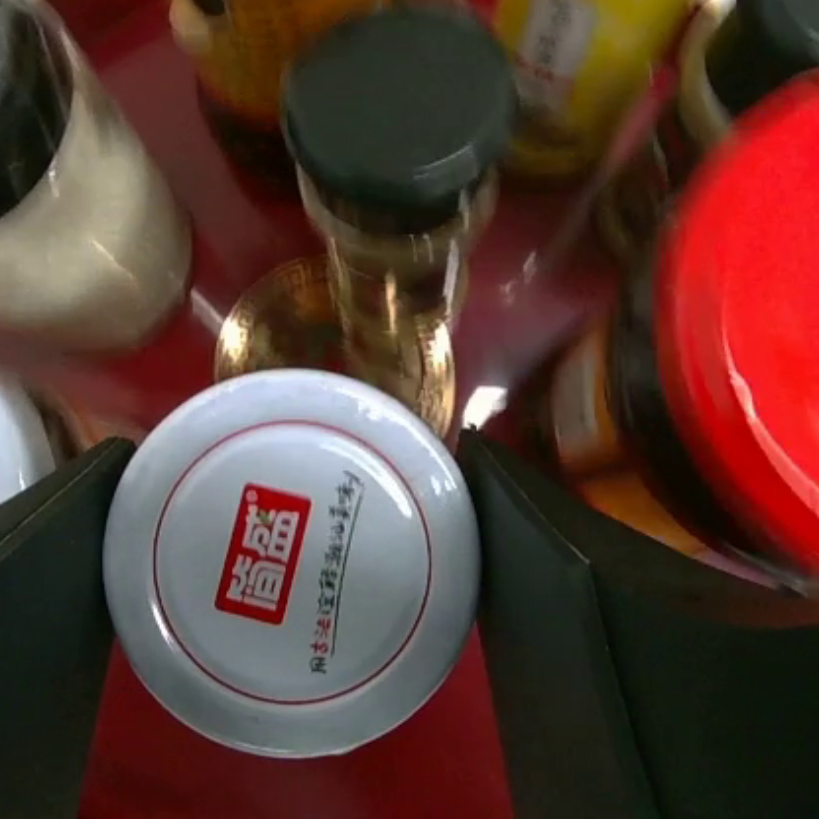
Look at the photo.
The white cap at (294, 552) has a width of 5.7 cm.
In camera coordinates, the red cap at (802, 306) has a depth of 8.6 cm.
